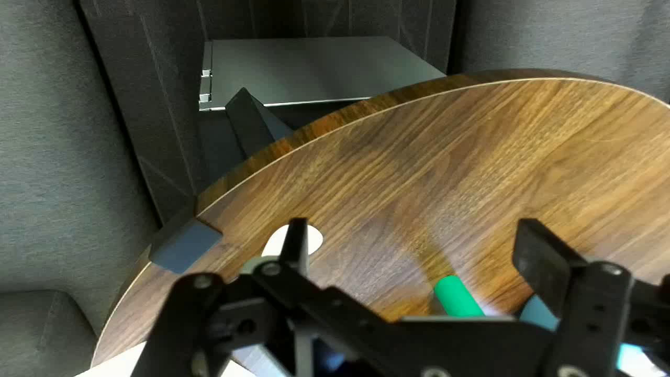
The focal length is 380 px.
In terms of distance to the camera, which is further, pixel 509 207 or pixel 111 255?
pixel 111 255

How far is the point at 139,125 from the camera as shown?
103.4 centimetres

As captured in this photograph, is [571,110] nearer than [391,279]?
Yes

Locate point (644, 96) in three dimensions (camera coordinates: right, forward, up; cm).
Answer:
(25.1, 31.5, 7.7)

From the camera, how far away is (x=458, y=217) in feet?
1.117

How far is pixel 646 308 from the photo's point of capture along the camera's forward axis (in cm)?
11.0

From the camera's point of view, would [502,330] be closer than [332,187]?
Yes

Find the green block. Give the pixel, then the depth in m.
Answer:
(457, 296), 0.366 m

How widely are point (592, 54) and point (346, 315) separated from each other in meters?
1.219

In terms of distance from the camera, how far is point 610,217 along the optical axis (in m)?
0.399

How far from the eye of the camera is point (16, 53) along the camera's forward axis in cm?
70.6

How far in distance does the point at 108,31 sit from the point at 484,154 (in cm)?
94.5

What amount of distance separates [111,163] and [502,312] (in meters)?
0.875

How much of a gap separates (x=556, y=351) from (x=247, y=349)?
344 millimetres

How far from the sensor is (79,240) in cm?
91.8

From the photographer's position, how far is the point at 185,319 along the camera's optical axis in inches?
3.64

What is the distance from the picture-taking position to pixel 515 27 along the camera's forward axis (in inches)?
38.48

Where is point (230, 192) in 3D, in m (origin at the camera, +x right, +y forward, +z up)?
(-0.075, 0.267, -0.002)
